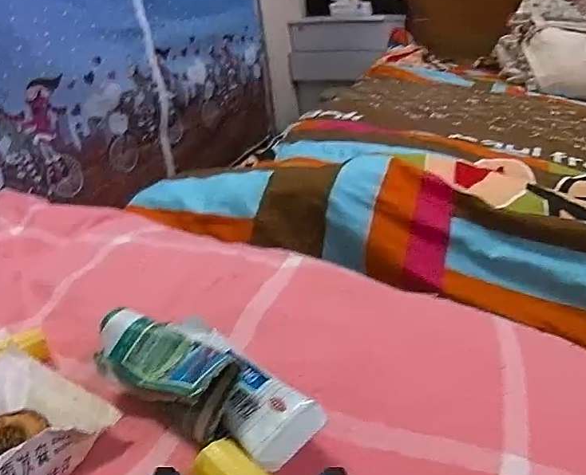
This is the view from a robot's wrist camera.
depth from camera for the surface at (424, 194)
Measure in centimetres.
47.5cm
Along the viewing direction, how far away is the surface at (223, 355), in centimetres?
13.8cm
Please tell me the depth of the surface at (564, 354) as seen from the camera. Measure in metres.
0.182m
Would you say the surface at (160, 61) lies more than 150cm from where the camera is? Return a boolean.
false
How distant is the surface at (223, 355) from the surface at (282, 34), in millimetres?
1997mm
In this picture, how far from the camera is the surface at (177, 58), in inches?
47.7in
